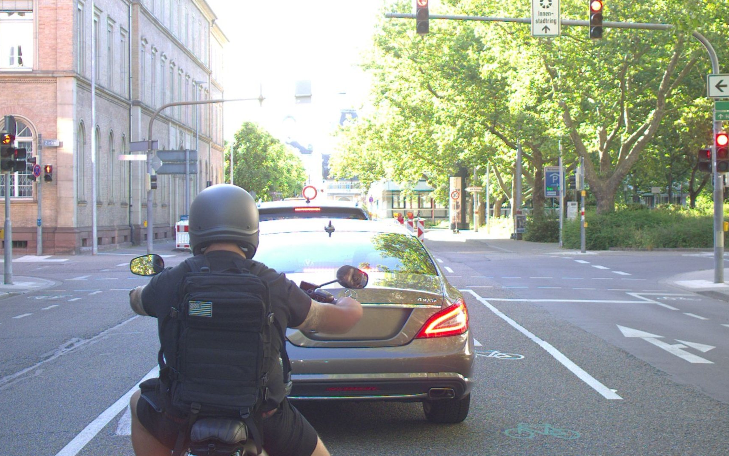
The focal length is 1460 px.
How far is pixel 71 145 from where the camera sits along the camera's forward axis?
4825 cm

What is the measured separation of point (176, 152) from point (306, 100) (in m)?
14.4

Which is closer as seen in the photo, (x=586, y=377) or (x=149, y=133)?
(x=586, y=377)

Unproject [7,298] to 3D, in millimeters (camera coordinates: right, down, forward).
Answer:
(-6338, 1234, 25896)

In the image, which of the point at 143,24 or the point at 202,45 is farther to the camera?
the point at 202,45

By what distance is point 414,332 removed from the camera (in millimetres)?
9013

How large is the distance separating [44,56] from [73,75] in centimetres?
130

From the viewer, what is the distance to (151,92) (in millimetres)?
60721

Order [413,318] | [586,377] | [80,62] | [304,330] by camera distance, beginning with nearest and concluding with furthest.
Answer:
1. [304,330]
2. [413,318]
3. [586,377]
4. [80,62]

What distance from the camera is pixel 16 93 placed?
4832cm

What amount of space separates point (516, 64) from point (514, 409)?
50.5 meters

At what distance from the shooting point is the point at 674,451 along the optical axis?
9.29 meters

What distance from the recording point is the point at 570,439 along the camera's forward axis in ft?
31.9

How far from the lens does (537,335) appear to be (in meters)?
17.7

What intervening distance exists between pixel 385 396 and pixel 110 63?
4627 centimetres

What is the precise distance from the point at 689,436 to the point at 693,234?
43.5m

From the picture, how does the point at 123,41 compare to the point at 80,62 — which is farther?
the point at 123,41

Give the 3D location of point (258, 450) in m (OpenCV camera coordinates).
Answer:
(-0.34, 0.72, 4.73)

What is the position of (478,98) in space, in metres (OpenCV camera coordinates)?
(5.43, -6.15, 69.68)

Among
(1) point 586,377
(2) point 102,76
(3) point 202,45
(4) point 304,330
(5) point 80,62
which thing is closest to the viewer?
(4) point 304,330

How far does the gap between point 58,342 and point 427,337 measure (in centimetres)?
886

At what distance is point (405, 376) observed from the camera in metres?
9.08

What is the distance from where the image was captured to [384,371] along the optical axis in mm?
9069
